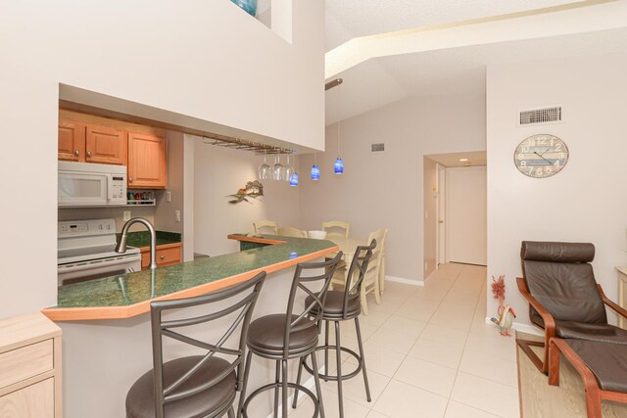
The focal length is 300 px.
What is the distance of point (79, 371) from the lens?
42.4 inches

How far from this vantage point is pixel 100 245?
3.16m

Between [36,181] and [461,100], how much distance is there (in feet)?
16.6

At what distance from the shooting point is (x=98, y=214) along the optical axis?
347 cm

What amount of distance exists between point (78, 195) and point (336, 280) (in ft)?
9.64

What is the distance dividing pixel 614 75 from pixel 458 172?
3548 millimetres

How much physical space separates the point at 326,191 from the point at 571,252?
12.8ft

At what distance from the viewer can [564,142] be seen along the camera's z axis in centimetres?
316

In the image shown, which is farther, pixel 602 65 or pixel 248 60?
pixel 602 65

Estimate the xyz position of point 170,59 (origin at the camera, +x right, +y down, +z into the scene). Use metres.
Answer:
(-0.67, -0.71, 1.40)

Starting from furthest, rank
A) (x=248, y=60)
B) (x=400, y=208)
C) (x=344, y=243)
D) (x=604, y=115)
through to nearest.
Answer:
(x=400, y=208), (x=344, y=243), (x=604, y=115), (x=248, y=60)

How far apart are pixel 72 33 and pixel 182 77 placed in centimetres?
44

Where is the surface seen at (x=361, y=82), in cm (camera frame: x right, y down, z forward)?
(70, -182, 428)

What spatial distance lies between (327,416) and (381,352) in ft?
3.34

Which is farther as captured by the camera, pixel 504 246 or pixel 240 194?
pixel 240 194

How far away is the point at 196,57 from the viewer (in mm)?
1517

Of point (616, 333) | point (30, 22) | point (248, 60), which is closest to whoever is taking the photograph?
point (30, 22)

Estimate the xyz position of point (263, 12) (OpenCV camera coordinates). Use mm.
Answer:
(-477, -1861, 2805)

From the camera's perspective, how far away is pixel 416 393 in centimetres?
228

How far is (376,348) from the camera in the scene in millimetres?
2965

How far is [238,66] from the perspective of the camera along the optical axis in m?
1.76

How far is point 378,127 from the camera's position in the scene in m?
5.35

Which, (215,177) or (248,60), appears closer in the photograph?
(248,60)
